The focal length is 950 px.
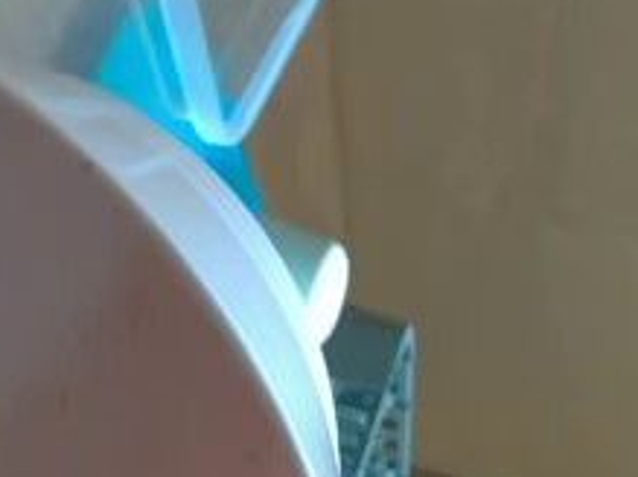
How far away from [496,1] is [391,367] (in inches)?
10.86

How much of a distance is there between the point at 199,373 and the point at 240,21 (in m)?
0.20

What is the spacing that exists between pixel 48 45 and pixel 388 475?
2.453 feet

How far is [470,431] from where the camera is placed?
1204 millimetres

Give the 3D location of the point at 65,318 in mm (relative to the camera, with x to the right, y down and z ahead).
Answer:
(-31, 10, 117)

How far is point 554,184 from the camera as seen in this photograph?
0.77 meters

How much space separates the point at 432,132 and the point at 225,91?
52.3cm

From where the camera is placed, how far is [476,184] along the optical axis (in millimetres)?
801

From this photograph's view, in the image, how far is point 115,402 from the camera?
118 mm

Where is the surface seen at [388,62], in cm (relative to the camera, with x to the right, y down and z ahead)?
(5.4, -13.4, 71.8)

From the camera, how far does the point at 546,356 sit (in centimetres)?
99.2

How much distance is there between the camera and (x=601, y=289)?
2.825 ft

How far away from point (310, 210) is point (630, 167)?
0.25m

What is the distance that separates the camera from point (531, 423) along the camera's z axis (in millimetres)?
1130

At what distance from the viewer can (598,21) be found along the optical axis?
0.62 metres

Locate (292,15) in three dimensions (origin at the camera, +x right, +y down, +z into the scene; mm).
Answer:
(-8, -71, 301)

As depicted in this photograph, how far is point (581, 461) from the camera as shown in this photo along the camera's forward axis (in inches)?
45.90
